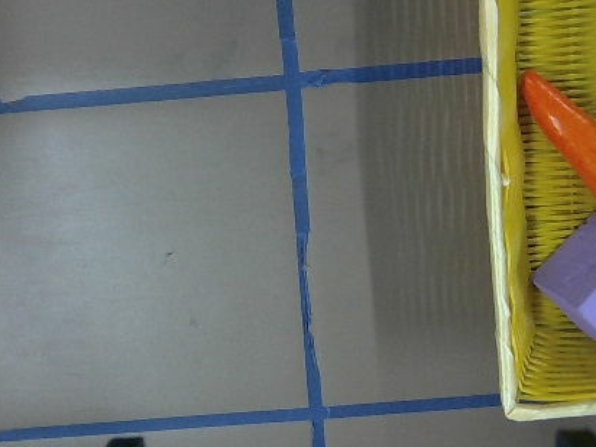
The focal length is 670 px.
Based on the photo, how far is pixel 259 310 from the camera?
1.529 ft

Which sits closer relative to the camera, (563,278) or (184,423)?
(563,278)

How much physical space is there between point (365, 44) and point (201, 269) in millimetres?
184

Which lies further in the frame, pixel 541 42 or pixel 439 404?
pixel 439 404

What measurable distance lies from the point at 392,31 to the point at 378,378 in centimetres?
23.8

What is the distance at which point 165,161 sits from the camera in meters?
0.440

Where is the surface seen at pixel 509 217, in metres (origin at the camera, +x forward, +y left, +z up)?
(0.389, -0.122, 0.003)

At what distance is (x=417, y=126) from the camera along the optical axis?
1.420 feet

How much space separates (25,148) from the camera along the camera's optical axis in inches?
17.25

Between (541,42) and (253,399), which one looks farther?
(253,399)

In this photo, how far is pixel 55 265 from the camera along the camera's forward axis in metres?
0.459

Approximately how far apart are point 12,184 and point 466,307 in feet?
1.041

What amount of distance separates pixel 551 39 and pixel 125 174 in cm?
28.3

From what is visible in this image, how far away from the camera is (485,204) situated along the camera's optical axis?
17.56 inches

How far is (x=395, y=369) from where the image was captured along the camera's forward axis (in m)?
0.477

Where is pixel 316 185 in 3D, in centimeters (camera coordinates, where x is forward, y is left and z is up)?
(44.3, -1.2, 2.5)

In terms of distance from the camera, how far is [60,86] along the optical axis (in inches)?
16.83

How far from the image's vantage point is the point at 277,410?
486 millimetres

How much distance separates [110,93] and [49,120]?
0.145ft

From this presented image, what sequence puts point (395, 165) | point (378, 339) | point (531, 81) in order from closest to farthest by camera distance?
point (531, 81)
point (395, 165)
point (378, 339)

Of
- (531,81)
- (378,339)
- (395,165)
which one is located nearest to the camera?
(531,81)

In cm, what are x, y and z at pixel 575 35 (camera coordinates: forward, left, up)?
(41.0, -17.0, 11.6)

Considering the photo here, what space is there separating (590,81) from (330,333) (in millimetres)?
236
